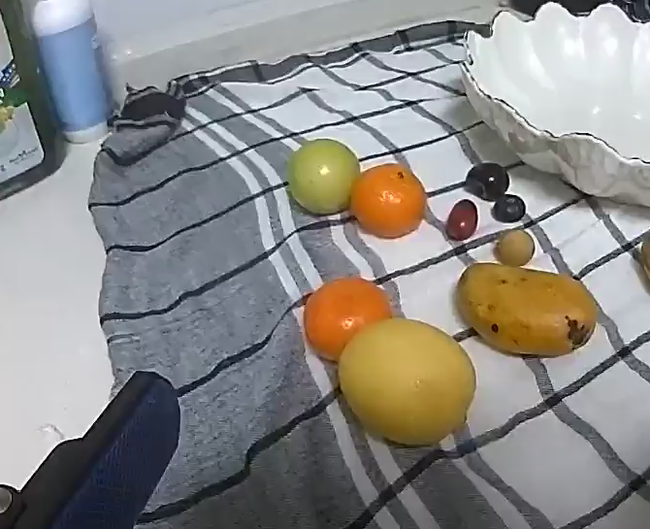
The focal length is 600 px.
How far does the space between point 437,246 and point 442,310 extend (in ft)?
0.176

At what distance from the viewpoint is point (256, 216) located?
0.408 meters

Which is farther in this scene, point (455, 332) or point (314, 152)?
point (314, 152)

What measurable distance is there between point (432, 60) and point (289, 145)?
0.197 meters

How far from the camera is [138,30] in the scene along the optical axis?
54.2cm

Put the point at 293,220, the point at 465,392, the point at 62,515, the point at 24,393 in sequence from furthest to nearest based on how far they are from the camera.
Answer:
the point at 293,220 → the point at 24,393 → the point at 465,392 → the point at 62,515

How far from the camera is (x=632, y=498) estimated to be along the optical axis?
23.0cm

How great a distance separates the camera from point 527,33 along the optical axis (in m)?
0.488

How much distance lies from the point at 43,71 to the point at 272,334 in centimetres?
31.4

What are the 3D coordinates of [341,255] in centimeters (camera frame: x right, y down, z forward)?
(1.0, -0.5, 37.1)

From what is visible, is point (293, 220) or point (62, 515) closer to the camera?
point (62, 515)

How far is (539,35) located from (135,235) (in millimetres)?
388

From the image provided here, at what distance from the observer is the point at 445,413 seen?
0.243 meters

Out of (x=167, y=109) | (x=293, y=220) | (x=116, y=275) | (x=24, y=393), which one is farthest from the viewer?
(x=167, y=109)

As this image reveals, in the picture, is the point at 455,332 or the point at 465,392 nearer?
the point at 465,392

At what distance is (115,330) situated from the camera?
334mm

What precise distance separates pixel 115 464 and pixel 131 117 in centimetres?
46.2

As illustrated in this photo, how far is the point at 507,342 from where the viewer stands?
289 millimetres

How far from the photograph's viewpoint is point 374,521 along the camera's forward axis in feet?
0.799

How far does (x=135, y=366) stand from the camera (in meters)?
0.315

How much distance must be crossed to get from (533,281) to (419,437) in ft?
0.338

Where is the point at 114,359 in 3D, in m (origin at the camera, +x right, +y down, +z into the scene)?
(-0.119, 0.054, 0.319)

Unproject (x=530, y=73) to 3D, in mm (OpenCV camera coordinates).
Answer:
(179, -169, 486)
